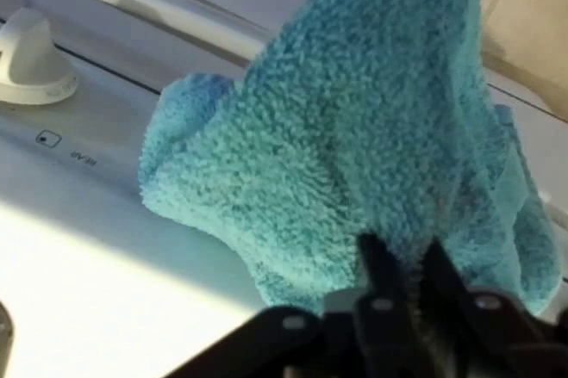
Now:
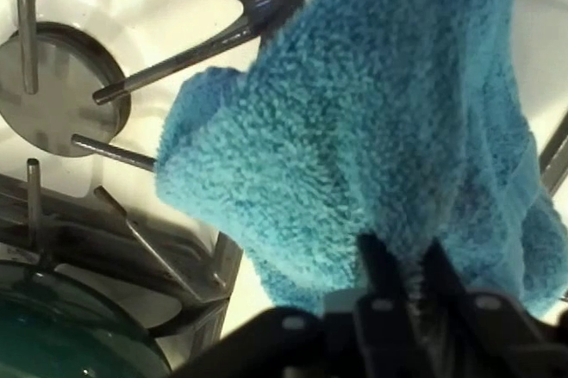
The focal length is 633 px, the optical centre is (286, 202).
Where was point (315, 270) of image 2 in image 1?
moved
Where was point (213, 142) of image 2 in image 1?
moved
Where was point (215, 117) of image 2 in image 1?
moved
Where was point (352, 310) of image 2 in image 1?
on the gripper
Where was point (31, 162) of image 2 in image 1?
out of view
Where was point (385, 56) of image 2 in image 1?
moved
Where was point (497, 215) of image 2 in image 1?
moved
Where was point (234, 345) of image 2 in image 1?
on the gripper
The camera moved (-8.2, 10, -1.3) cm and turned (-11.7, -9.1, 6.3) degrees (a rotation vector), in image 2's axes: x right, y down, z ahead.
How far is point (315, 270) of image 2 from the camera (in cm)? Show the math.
In image 1: it moved, so can't triangulate
Estimated depth ≈ 16.6 cm
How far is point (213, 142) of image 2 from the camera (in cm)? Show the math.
In image 1: it moved, so can't triangulate
Estimated depth ≈ 16.5 cm
